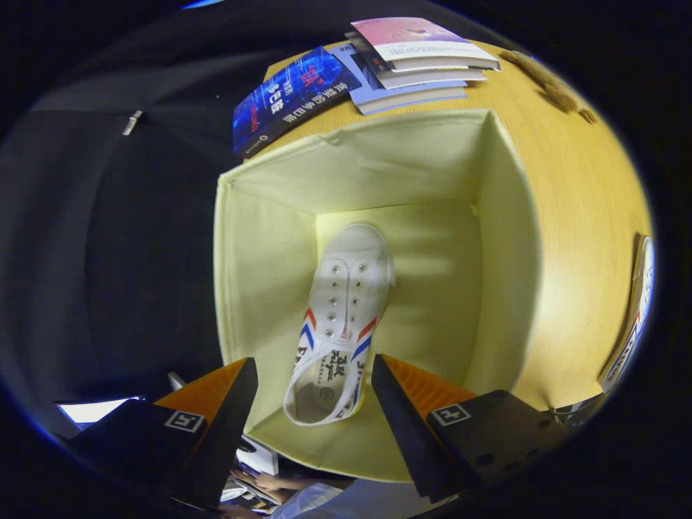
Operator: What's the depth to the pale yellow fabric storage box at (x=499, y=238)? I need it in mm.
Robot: about 155 mm
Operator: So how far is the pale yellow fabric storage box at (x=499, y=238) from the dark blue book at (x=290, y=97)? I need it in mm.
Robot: about 371 mm
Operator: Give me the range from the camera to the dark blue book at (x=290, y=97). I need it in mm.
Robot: about 290 mm
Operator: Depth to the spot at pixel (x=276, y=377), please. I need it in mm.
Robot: about 216 mm
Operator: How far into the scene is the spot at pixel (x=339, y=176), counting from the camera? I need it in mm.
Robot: about 185 mm
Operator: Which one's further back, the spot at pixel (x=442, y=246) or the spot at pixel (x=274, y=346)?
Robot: the spot at pixel (x=442, y=246)
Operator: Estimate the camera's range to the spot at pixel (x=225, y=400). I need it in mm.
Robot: about 78 mm
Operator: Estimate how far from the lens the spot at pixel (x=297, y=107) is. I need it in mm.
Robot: about 293 mm
